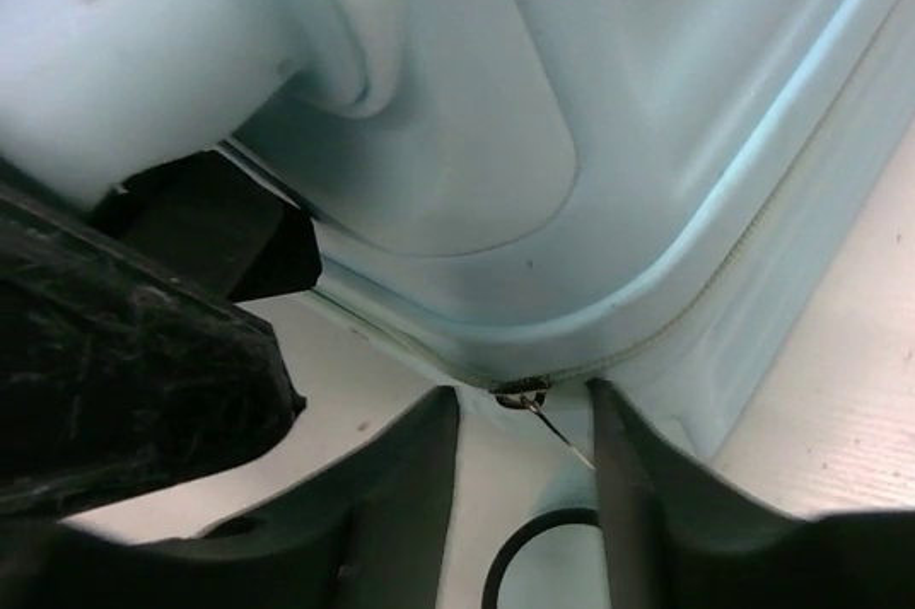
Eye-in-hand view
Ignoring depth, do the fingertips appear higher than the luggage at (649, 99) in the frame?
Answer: No.
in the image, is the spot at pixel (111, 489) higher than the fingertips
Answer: No.
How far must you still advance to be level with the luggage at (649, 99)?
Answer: 0.6 inches.
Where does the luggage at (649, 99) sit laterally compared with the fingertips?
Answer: 0.8 inches to the right.
